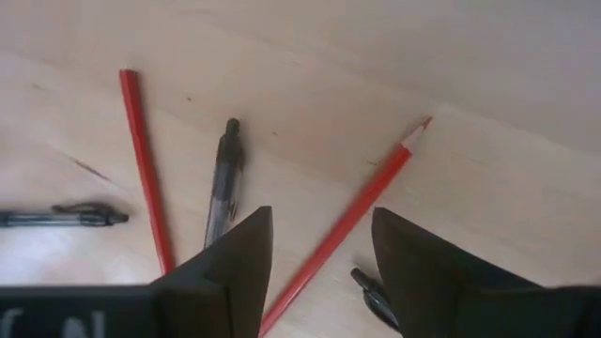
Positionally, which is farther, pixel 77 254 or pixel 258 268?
pixel 77 254

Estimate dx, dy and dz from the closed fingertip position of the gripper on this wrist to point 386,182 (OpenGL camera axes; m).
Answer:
(0.029, 0.012, -0.027)

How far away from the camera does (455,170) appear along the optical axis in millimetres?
129

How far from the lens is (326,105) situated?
13.5 cm

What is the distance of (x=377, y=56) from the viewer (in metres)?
0.124

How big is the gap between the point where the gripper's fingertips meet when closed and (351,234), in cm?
4.6

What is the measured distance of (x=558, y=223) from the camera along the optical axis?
12.5 centimetres

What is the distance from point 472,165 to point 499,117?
2.1 cm

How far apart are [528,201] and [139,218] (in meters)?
0.200

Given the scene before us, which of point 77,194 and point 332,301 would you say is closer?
point 332,301

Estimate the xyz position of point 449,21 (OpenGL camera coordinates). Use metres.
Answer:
(0.057, 0.055, -0.115)

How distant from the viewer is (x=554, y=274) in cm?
13.2

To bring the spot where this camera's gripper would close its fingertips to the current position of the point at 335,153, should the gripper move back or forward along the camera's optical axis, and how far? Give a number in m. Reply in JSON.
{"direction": "forward", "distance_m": 0.031}

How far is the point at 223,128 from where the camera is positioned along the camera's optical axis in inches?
5.95

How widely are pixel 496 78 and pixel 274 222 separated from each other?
3.97 inches

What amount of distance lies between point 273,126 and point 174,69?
5.7 centimetres

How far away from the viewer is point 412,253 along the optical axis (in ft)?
0.227

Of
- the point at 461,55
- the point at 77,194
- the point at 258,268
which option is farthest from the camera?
the point at 77,194

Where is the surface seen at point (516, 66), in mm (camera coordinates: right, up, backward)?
(82, 38, -113)

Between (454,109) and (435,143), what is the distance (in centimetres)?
1.5

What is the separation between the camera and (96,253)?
0.202 m

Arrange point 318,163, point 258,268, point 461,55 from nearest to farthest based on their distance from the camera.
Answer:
point 258,268
point 461,55
point 318,163

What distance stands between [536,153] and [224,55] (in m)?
0.138

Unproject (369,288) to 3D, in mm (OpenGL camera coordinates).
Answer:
(35, -60, -150)

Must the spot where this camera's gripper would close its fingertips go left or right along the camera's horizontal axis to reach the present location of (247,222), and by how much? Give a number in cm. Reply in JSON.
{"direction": "left", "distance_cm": 2.5}

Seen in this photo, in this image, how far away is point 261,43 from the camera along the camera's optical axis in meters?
0.134
